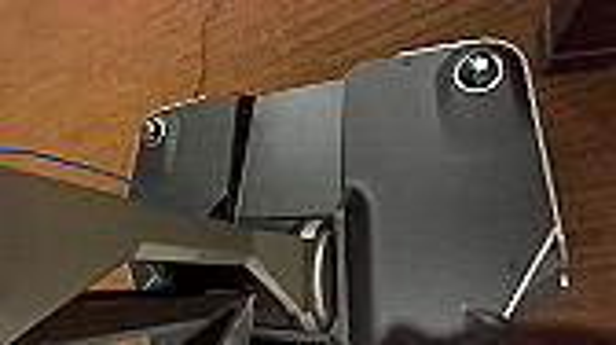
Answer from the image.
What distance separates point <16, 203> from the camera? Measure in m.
0.135 metres
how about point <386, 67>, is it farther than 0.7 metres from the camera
no
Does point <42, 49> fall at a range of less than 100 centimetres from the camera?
no
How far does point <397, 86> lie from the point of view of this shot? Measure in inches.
18.0 inches
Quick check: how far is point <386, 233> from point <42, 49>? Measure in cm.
150.7 centimetres
